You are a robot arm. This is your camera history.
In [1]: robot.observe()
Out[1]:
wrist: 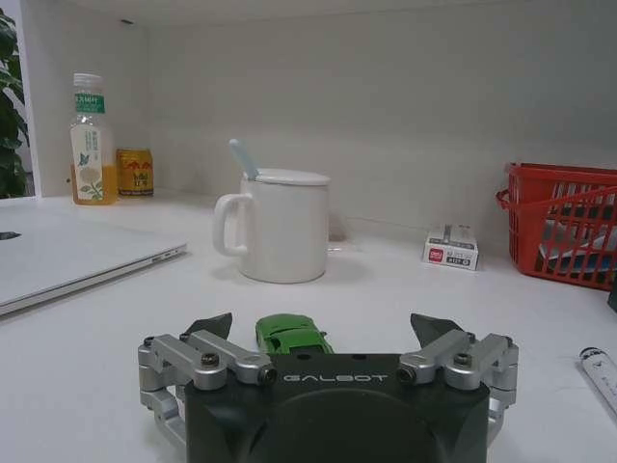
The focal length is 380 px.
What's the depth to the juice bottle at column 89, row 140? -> about 58.6 centimeters
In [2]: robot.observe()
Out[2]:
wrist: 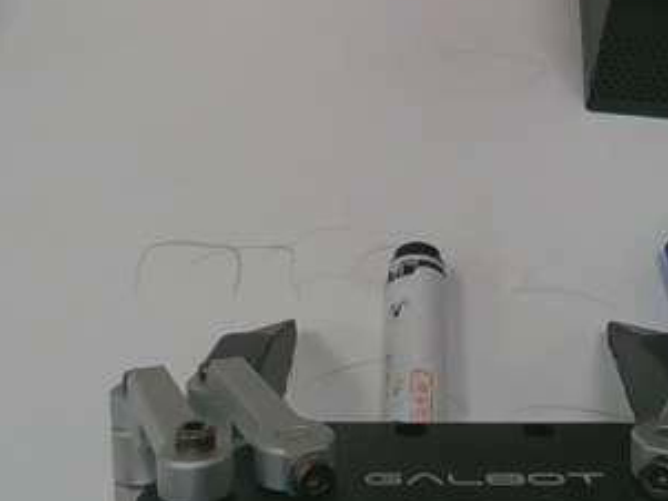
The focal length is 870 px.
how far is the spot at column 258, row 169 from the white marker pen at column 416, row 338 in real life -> about 8.4 centimeters
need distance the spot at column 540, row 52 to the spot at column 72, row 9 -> about 17.3 centimeters
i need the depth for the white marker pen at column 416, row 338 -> about 21.6 centimeters
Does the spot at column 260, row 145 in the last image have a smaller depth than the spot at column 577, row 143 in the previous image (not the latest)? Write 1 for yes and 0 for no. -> 1
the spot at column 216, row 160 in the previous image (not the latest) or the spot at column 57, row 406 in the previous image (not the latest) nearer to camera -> the spot at column 57, row 406 in the previous image (not the latest)
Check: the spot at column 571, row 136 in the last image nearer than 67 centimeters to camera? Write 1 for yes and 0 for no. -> 1
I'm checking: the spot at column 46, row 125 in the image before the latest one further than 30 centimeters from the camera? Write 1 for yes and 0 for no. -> 1
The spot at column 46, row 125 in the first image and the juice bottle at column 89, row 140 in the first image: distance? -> about 11.9 centimeters
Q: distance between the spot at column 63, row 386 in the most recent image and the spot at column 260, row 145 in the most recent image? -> about 9.4 centimeters
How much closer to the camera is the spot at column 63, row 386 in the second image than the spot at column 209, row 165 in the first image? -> 54.6 centimeters
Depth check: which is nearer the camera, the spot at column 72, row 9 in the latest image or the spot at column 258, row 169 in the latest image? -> the spot at column 258, row 169 in the latest image
